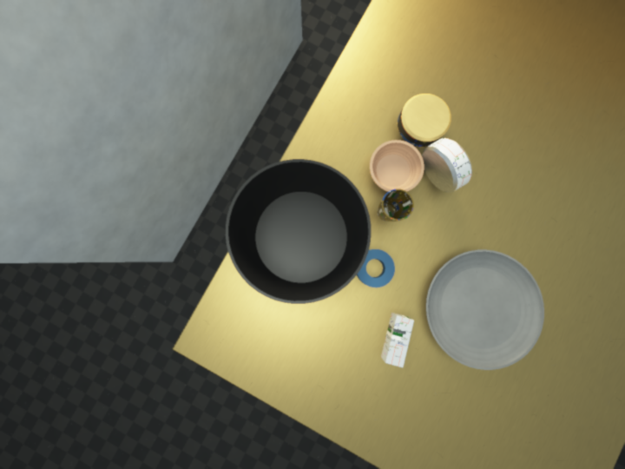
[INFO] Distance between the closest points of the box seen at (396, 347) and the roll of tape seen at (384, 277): 4.9 centimeters
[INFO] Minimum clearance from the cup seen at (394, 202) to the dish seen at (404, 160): 0.9 centimeters
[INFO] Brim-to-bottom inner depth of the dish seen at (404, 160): 2.5 centimeters
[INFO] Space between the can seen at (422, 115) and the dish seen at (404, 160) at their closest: 1.2 centimeters
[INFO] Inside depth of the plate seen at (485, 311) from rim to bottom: 1.3 centimeters
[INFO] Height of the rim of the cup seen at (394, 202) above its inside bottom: 7.3 centimeters
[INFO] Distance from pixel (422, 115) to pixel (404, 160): 7.7 centimeters
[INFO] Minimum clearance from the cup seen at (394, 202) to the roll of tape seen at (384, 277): 5.0 centimeters
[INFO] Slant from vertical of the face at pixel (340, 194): 9 degrees
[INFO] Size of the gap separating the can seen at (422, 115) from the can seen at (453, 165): 0.7 centimeters
